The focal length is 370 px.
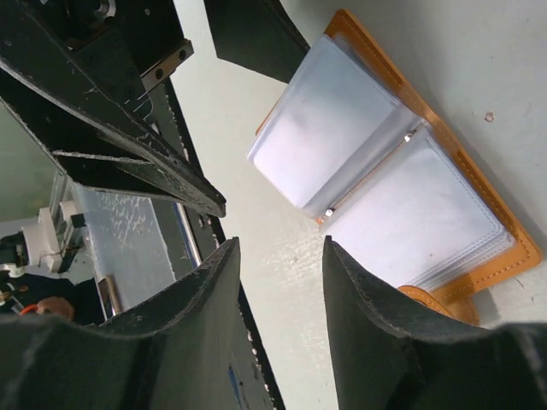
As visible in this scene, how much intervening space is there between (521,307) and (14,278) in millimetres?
1193

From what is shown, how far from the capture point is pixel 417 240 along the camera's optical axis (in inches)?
7.22

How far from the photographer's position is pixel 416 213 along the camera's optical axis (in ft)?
0.596

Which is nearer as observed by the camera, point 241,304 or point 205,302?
point 205,302

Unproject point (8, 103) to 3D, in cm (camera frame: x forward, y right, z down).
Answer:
(14.2, -10.1, -3.9)

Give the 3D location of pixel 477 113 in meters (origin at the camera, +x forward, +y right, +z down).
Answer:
(0.161, 0.091, -0.041)

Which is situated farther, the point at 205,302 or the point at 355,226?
the point at 355,226

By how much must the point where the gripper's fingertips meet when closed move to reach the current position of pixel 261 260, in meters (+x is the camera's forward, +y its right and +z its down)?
(0.163, -0.013, 0.030)

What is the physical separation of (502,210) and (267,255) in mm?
184

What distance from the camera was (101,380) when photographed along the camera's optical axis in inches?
1.67

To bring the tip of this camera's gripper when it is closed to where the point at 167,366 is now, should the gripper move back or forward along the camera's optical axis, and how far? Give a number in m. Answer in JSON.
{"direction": "back", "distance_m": 0.095}

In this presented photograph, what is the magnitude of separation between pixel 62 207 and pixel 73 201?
0.140 ft

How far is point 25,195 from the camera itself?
1750 mm

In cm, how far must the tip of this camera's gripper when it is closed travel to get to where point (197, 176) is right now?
4.5

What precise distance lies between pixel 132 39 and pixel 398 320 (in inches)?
7.66

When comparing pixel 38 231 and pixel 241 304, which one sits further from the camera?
pixel 38 231

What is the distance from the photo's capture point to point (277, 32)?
7.47 inches

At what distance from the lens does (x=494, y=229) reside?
0.155 m

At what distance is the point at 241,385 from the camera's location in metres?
0.370

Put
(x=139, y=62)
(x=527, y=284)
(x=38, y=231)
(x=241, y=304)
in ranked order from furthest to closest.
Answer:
1. (x=38, y=231)
2. (x=241, y=304)
3. (x=139, y=62)
4. (x=527, y=284)

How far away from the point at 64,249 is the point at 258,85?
858mm

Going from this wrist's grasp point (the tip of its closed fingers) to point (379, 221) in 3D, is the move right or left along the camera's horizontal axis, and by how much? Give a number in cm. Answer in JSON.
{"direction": "right", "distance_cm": 5.5}

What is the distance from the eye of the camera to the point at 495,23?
5.91 inches

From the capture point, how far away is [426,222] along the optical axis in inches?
7.01

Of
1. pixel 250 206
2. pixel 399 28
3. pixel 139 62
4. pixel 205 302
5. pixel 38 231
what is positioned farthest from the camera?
pixel 38 231

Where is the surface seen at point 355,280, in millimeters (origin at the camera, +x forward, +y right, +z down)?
(98, 22, 20)

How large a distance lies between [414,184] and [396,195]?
0.012m
